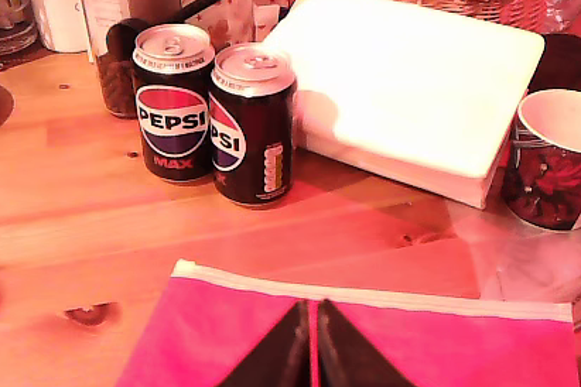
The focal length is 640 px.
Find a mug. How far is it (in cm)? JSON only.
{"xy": [561, 151], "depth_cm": 43.1}
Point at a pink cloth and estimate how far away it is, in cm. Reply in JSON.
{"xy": [502, 372], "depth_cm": 37.1}
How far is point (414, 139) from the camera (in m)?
0.458
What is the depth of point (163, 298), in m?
0.406
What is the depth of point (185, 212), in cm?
47.3
